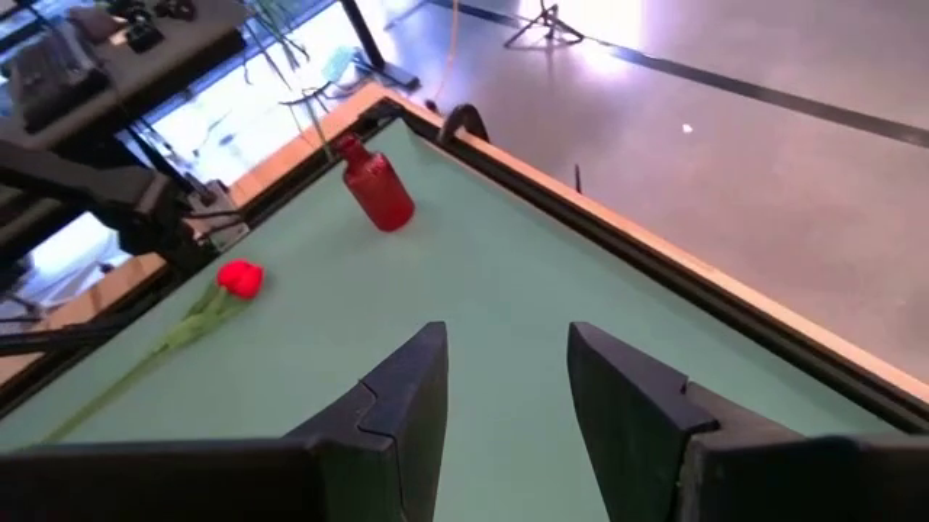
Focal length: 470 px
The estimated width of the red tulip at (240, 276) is 56 millimetres.
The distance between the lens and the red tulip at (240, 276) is 597 millimetres.
